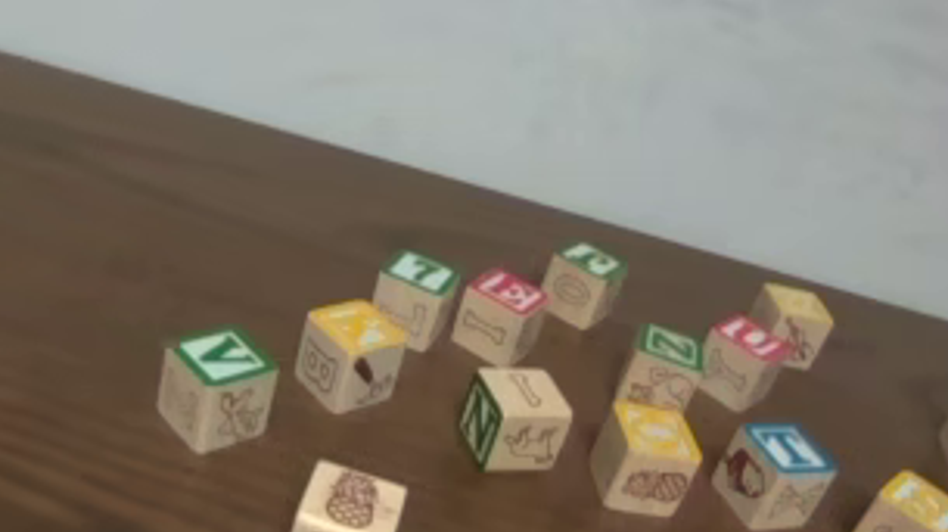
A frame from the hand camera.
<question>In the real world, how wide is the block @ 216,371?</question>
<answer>4.6 centimeters</answer>
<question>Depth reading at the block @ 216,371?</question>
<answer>35.2 centimeters</answer>
